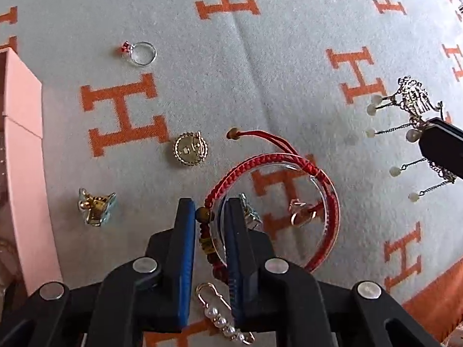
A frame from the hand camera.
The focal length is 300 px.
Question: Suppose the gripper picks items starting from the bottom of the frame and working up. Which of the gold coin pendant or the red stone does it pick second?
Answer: the red stone

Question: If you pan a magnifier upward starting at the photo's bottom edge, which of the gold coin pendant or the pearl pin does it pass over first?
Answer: the pearl pin

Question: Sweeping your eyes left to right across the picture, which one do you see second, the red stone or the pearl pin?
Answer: the pearl pin

